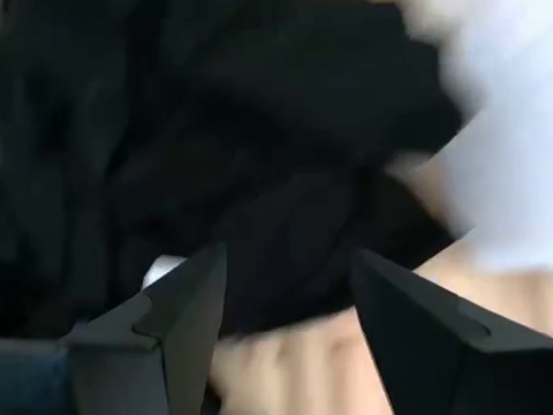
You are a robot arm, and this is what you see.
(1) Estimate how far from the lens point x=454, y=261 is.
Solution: ~37.1 cm.
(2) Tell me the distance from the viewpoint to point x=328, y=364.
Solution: ~33.2 cm.
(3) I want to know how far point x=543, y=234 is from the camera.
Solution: ~35.2 cm.
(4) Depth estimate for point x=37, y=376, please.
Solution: ~3.4 cm.
